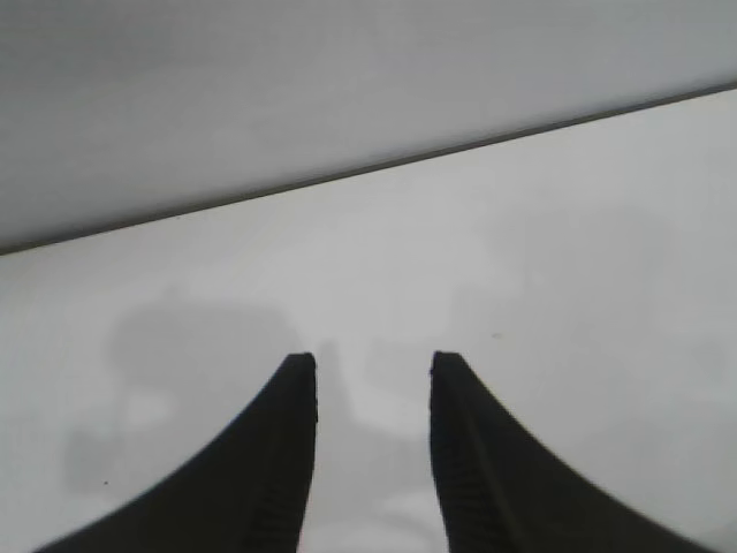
please estimate depth for the point at (625, 295)
(A) 0.62 m
(B) 0.32 m
(C) 1.22 m

B

farther from camera: the point at (428, 493) or the point at (577, 484)?
(A) the point at (577, 484)
(B) the point at (428, 493)

B

What is the distance between the point at (577, 484) and the point at (569, 107), measured point to point?
(A) 0.30 m
(B) 0.58 m

A

Judging from the image, how far is the point at (75, 295) from the point at (625, 295)?
(A) 0.58 m
(B) 0.28 m

B

I'd like to know the distance between the point at (147, 365) and the point at (663, 388).
(A) 0.25 m
(B) 0.16 m

A

Is the camera closer to the point at (75, 295) than to the point at (569, 107)?
(A) Yes
(B) No

A

